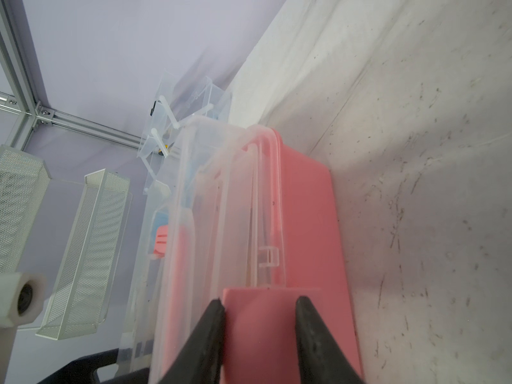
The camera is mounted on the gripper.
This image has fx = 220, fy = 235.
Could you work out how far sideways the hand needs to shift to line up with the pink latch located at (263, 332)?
It's 2 millimeters right.
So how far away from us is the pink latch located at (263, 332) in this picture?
Somewhere near 84 millimeters.
